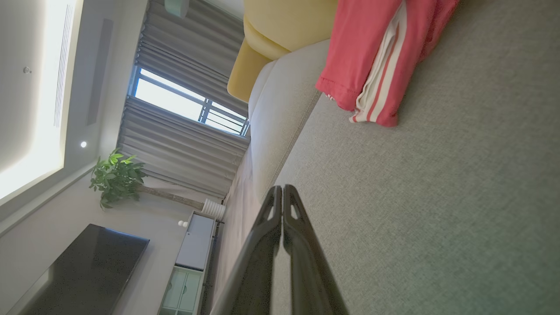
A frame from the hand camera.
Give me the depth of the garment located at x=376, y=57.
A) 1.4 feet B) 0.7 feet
B
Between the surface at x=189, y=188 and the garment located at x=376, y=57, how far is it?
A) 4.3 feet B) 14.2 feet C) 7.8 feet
B
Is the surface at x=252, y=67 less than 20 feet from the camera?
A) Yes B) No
A
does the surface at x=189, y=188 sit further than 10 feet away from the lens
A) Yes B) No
A
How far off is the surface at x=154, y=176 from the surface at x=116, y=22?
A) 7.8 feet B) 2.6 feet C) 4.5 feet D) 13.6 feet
A
